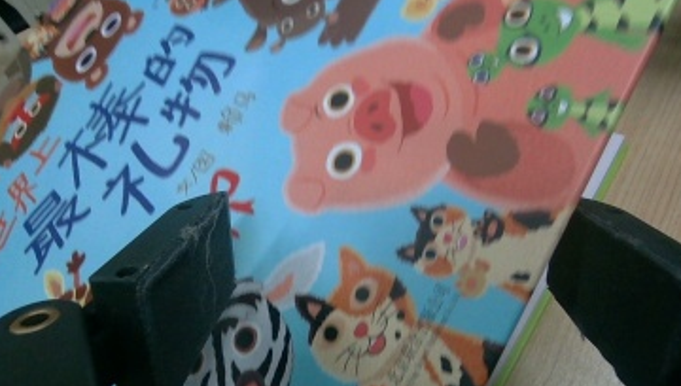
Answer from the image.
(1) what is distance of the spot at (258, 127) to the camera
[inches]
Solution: About 5.0 in.
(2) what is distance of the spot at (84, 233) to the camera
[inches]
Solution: About 6.0 in.
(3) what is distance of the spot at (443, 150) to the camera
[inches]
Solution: About 3.7 in.
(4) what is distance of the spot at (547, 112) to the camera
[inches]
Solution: About 3.5 in.
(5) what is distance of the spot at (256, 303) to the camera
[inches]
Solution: About 3.8 in.
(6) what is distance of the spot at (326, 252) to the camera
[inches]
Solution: About 3.8 in.
